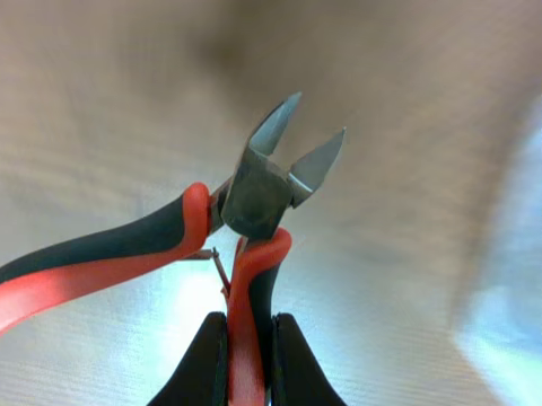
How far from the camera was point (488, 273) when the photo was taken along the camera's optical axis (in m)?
0.227

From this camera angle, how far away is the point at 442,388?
24.2cm

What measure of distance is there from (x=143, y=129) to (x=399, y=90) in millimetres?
143

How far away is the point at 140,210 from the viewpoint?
0.210 meters

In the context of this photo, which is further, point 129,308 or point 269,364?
point 129,308

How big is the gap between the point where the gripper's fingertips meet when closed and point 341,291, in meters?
0.141

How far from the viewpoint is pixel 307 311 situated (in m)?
0.227

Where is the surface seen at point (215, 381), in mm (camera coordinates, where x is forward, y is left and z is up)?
(64, 10, -32)

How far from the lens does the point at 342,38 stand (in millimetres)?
198

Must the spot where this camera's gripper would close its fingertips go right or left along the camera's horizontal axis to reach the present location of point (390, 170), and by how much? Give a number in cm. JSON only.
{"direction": "right", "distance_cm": 7.3}

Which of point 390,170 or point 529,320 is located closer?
point 390,170

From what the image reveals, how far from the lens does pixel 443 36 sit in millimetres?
200

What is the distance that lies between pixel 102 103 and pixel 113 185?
0.046 metres

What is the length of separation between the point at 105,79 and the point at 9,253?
0.394 ft

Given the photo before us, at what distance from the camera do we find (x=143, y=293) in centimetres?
22.1

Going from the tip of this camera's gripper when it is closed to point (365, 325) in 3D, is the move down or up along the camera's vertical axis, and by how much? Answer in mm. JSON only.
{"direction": "down", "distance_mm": 43}

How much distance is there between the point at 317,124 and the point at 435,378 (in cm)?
18.0

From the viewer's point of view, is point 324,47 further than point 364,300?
No

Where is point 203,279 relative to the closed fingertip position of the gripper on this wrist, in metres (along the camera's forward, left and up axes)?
(0.125, 0.035, -0.012)

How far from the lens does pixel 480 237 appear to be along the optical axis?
0.731ft

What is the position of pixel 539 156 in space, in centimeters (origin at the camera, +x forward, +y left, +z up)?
(21.5, -15.3, 2.7)

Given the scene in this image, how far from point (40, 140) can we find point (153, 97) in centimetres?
7.0

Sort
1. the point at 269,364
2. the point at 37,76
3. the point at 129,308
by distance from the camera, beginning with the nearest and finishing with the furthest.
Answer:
the point at 269,364 < the point at 37,76 < the point at 129,308

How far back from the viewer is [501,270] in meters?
0.227

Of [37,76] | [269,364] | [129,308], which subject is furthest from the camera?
[129,308]

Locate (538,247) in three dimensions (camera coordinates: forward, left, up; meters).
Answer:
(0.224, -0.159, -0.027)
